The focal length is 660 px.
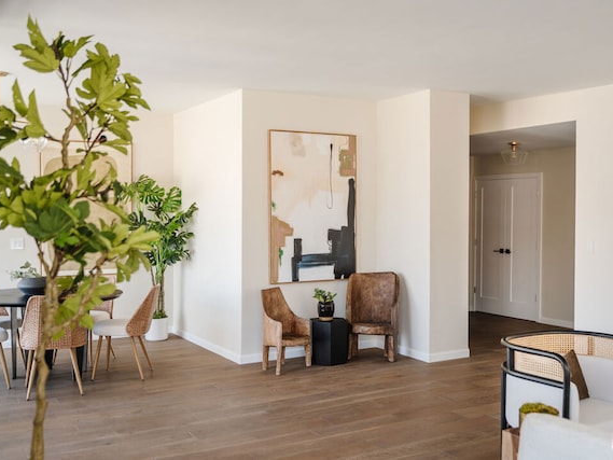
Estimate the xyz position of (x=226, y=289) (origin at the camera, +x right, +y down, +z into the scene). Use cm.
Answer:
(-81, 60, 671)

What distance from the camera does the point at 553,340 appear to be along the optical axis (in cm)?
382

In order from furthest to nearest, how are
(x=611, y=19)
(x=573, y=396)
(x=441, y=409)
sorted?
(x=441, y=409) > (x=611, y=19) > (x=573, y=396)

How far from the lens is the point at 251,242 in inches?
253

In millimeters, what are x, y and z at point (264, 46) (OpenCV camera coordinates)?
(-300, -1307, 4687)

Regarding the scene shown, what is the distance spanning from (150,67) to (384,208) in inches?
113

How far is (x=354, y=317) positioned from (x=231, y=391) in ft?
6.14

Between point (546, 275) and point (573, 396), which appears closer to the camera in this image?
point (573, 396)

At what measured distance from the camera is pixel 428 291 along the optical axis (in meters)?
6.44

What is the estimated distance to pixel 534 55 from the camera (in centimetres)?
489

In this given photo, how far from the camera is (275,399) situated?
5.16 meters

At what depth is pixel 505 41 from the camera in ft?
14.6

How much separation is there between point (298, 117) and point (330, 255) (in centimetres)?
146

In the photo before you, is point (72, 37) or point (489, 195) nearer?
point (72, 37)

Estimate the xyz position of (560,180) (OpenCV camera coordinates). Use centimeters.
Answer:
(340, -66, 871)

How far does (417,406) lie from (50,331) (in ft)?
12.4

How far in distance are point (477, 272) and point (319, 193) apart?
4.13 meters

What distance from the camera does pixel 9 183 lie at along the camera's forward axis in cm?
162

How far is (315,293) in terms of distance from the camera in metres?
6.57

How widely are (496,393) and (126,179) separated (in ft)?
16.1

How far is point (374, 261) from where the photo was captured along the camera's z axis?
7.14 metres

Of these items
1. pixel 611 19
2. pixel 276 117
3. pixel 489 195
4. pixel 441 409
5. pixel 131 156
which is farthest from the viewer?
pixel 489 195
